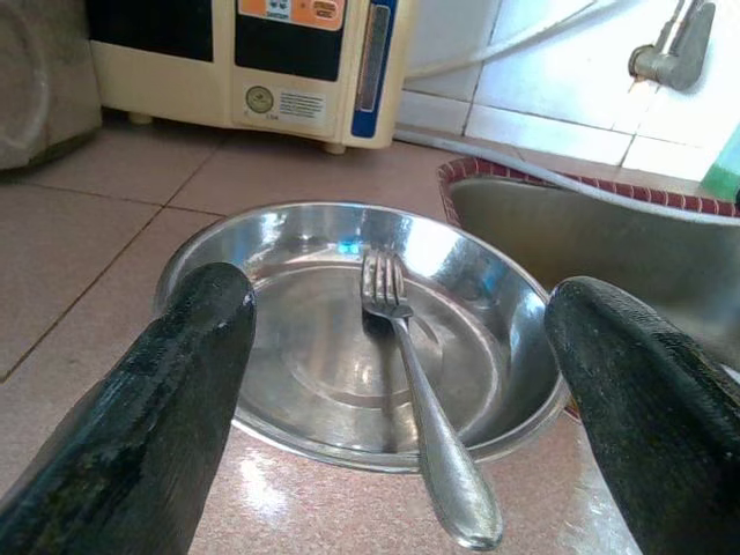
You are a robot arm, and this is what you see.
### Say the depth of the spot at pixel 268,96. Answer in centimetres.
about 33.1 centimetres

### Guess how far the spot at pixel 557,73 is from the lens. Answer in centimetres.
about 48.7 centimetres

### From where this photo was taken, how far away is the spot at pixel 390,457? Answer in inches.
about 4.9 inches

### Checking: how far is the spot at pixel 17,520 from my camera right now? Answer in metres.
about 0.048 metres

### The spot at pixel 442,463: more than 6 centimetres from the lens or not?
yes

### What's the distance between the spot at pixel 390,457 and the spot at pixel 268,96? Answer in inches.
about 11.1 inches

